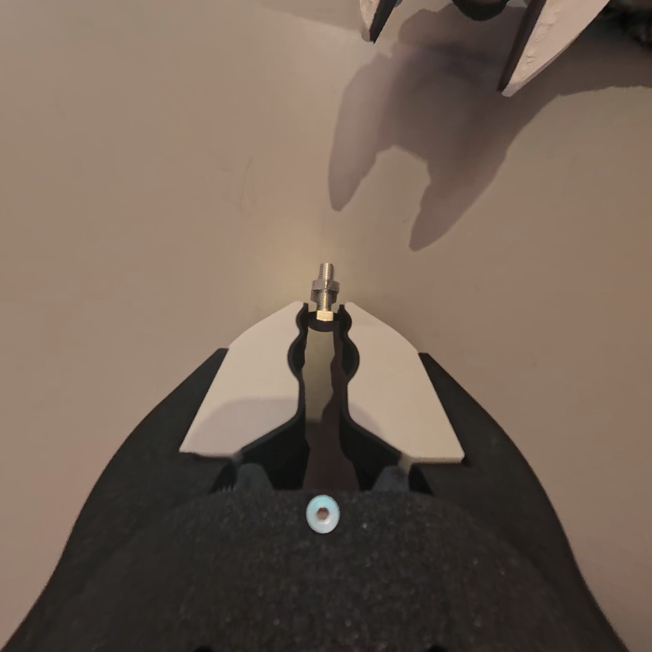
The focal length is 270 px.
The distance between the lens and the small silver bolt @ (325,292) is 13.8 cm.
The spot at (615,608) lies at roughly 14.1 cm from the camera.
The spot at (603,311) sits 16.3 cm from the camera.
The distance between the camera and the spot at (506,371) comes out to 15.3 cm.
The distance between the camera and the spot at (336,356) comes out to 14.5 cm.
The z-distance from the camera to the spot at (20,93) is 14.6 cm.
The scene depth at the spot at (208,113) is 15.6 cm.
